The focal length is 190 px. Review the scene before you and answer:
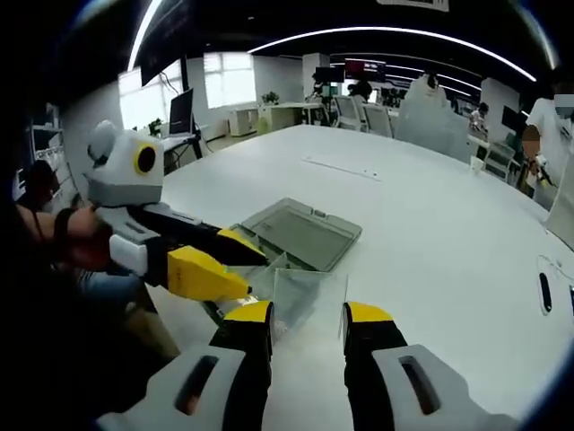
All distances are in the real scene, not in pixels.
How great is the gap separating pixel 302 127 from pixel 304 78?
580.4 cm

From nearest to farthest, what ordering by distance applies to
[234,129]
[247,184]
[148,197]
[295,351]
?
[148,197] < [295,351] < [247,184] < [234,129]

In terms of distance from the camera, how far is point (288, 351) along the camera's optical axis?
0.176 m

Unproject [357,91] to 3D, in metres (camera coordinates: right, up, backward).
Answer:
(0.742, 1.700, -2.028)

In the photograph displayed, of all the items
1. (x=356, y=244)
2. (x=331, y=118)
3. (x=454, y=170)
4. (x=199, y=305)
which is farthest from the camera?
(x=331, y=118)

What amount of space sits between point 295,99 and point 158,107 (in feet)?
14.695

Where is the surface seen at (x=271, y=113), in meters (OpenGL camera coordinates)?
(-0.675, 2.360, -3.746)

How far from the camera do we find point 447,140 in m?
0.787

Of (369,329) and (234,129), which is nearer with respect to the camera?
(369,329)

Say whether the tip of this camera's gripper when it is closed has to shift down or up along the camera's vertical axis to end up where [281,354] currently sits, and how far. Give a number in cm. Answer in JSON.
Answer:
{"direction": "down", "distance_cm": 9.7}

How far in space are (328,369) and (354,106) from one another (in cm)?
238.6

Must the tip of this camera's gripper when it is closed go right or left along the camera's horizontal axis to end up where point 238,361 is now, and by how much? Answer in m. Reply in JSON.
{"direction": "left", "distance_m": 0.033}

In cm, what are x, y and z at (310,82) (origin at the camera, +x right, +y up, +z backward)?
(30.9, 457.6, -514.4)

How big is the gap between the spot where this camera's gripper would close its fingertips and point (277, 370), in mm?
119

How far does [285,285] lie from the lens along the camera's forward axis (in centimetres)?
12.4

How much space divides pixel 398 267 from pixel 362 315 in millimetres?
214

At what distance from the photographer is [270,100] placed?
4010 millimetres

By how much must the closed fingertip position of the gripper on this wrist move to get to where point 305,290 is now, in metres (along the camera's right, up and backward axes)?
(-0.009, 0.006, 0.004)

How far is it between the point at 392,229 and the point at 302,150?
52.0 centimetres

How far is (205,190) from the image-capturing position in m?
0.500

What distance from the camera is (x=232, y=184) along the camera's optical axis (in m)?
0.517

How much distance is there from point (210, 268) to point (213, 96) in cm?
539.0

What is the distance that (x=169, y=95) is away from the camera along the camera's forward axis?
9.375ft

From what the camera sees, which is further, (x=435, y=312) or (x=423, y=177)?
(x=423, y=177)

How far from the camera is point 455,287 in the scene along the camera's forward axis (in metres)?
0.211

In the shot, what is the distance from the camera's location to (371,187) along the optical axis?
465 mm

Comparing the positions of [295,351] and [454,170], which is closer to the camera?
[295,351]
